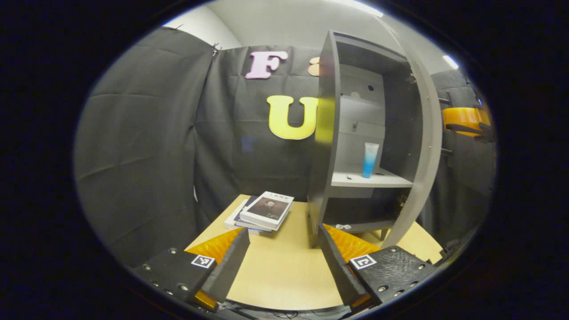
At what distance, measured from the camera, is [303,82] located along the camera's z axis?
2.671 feet

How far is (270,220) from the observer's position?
1.776ft

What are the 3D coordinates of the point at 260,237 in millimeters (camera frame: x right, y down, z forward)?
(-103, 389, 567)

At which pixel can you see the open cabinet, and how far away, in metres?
(331,111), 0.384 metres

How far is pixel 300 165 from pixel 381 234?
683mm

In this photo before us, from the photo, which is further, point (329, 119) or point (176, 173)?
point (176, 173)

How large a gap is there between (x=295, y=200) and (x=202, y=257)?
93.2 cm

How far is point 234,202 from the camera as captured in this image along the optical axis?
0.857 m

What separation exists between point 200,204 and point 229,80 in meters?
1.077

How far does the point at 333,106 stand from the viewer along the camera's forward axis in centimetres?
36.0

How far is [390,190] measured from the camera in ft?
1.786

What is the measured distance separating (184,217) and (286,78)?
1309 millimetres

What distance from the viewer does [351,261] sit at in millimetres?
65

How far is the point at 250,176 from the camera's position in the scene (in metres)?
0.922

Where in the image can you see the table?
(284, 271)

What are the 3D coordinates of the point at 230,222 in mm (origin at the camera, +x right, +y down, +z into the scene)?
(-249, 318, 591)

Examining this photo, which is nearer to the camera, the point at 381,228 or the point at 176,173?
the point at 381,228

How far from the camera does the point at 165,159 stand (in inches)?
24.81

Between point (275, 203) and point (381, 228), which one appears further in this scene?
point (275, 203)
